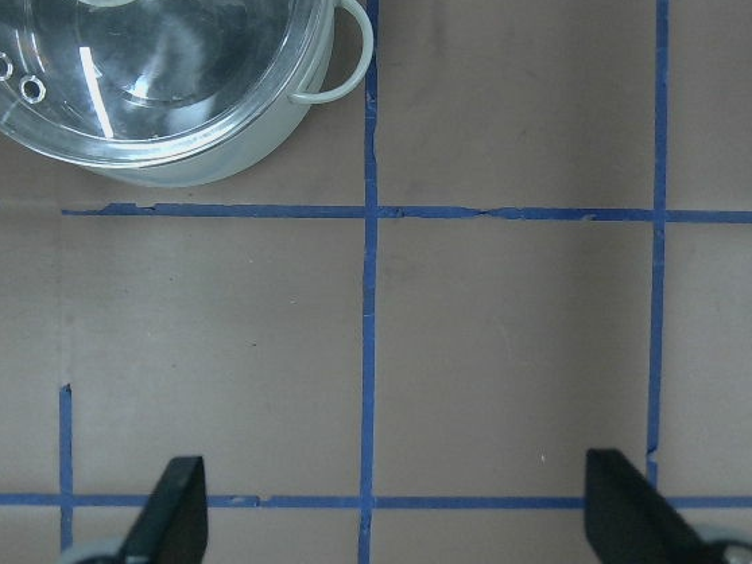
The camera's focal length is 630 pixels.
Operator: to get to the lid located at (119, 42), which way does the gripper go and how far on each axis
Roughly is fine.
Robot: left 18 cm; up 17 cm; forward 31 cm
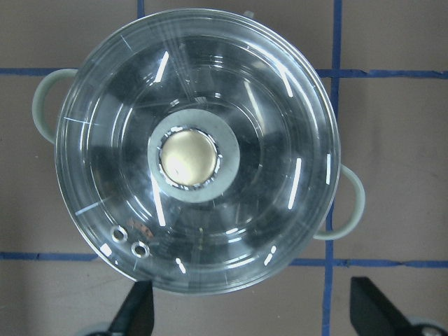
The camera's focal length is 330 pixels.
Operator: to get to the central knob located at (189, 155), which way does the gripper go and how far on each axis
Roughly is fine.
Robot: left 4 cm; up 6 cm; forward 6 cm
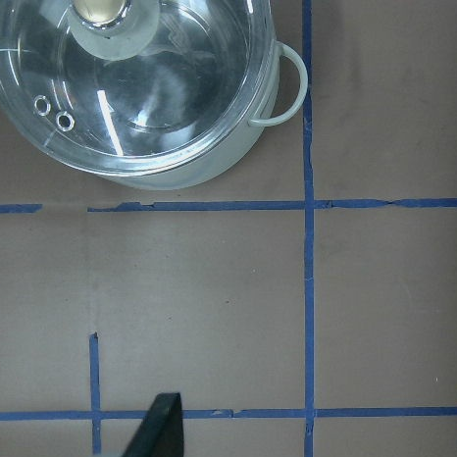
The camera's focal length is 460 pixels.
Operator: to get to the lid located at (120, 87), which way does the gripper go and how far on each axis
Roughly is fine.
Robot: left 18 cm; up 17 cm; forward 31 cm
